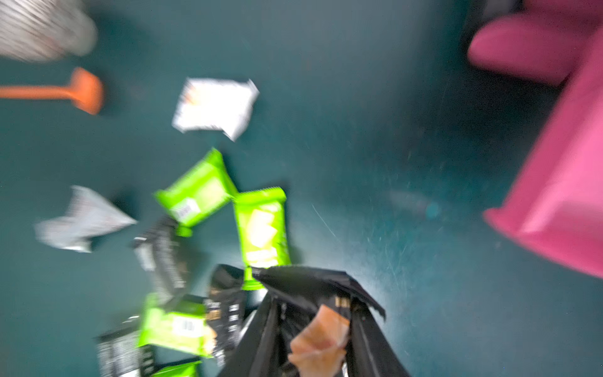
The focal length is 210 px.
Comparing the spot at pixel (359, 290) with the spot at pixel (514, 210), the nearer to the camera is the spot at pixel (359, 290).
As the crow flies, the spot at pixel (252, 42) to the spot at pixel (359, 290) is 26 centimetres.
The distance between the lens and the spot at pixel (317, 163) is 23 centimetres.
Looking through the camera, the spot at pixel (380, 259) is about 22 centimetres away.
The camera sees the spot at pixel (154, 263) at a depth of 22 centimetres.
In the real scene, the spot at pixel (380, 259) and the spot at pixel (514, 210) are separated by 13 centimetres, point to point.
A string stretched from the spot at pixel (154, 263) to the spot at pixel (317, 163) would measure 19 centimetres.
